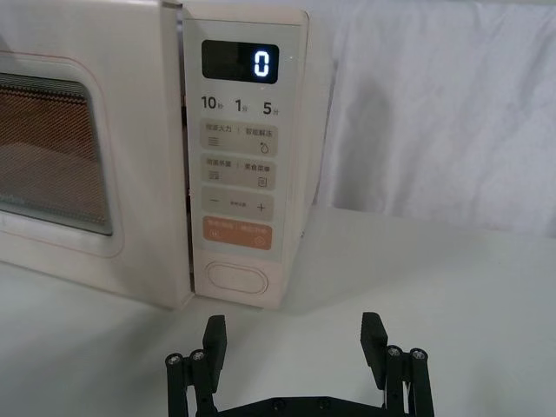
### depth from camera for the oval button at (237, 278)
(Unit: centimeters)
30.5cm

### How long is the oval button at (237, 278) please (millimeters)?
58mm

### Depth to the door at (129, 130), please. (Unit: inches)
10.3in

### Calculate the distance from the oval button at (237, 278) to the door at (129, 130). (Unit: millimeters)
151mm

